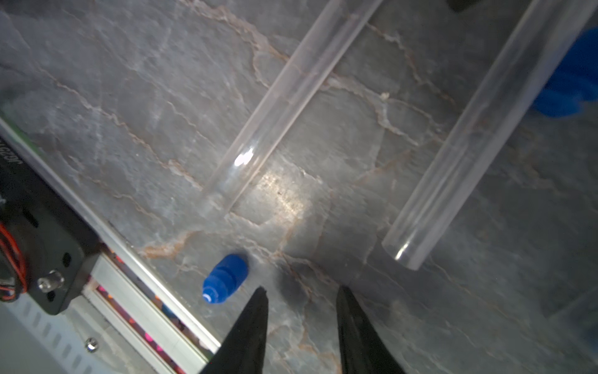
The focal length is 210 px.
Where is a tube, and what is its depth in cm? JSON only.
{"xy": [422, 216], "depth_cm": 8.6}
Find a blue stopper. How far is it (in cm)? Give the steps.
Pixel: (227, 275)
Edges: (212, 270), (236, 289)
Apparent size = sqrt((236 - 212)**2 + (289 - 270)**2) = 31 px
Actual size ~ 1.4 cm
Distance = focal length * actual size / apparent size = 210 * 1.4 / 31 = 9.5 cm
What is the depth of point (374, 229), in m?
0.092
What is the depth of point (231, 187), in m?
0.105
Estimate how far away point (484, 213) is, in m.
0.081
